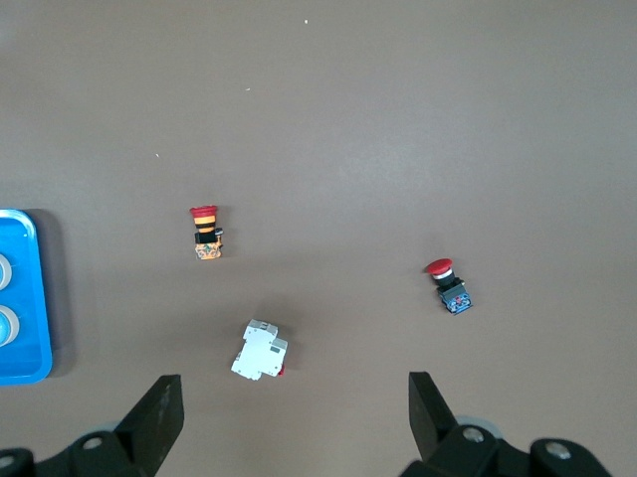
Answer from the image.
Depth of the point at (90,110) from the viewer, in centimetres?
56.7
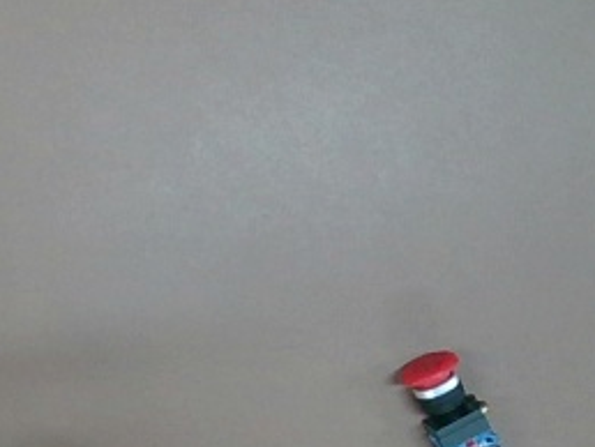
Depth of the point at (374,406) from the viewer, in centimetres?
59.1
